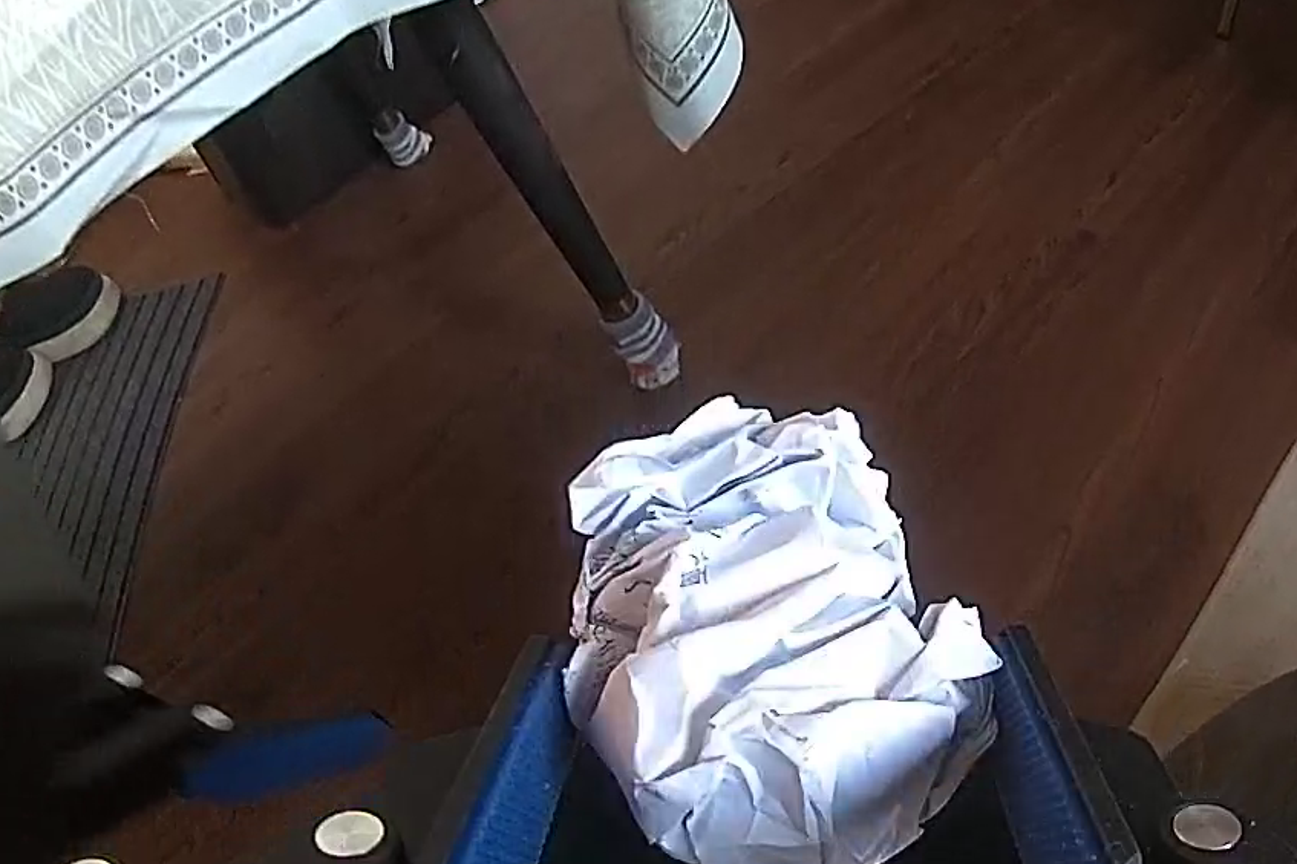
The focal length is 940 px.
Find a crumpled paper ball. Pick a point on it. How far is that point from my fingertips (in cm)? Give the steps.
Where the fingertips would meet: at (782, 661), depth ≈ 12.9 cm
Crumpled paper ball: at (772, 674), depth ≈ 9.9 cm
Forward = object depth − fingertip depth = 9.9 − 12.9 = -3.0 cm
Right of the fingertips ≈ -0.1 cm
Down from the fingertips ≈ -0.7 cm
Straight-line distance = √(forward² + right² + down²) = √((-3.0)² + (-0.1)² + (-0.7)²) = 3.1 cm
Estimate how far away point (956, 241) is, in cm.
90.8
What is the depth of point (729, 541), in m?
0.109
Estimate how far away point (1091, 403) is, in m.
0.767
